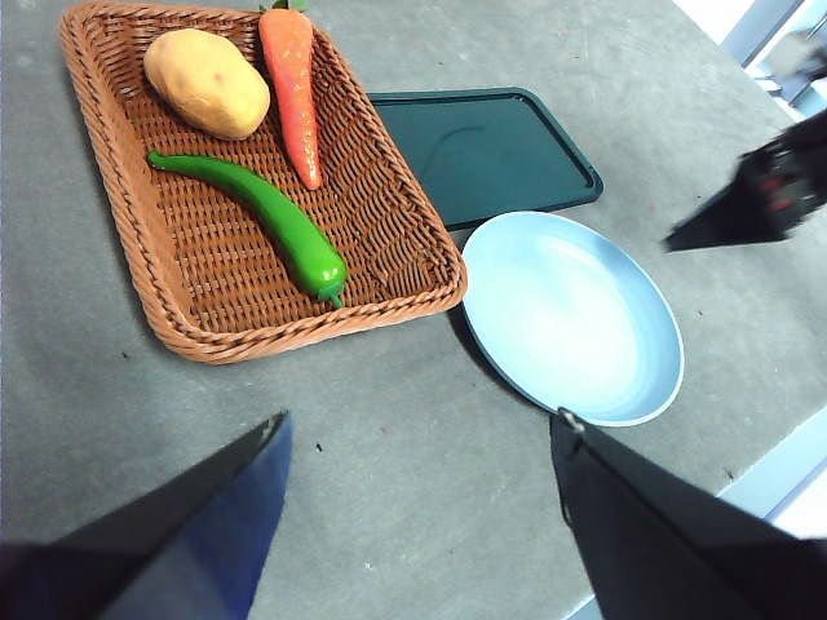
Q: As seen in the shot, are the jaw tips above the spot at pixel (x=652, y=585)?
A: Yes.
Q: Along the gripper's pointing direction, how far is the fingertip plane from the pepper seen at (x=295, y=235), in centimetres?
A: Looks like 25 cm.
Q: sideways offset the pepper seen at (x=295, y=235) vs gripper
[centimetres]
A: 8 cm to the left, more or less.
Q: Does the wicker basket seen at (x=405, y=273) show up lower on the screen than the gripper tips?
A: No.
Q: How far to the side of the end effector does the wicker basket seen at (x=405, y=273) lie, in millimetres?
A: It's 12 mm to the left.
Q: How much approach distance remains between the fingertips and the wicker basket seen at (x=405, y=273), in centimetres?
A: 27 cm or so.
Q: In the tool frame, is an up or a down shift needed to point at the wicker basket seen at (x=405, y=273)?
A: You'd move down.
